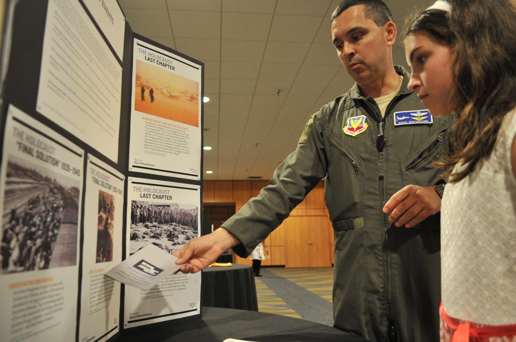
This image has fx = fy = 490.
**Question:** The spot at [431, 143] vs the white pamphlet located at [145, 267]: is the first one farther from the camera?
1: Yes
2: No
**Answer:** 1: Yes

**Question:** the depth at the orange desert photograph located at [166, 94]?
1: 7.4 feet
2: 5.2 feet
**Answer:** 2: 5.2 feet

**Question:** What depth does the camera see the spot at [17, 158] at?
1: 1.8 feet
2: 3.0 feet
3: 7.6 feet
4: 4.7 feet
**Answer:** 2: 3.0 feet

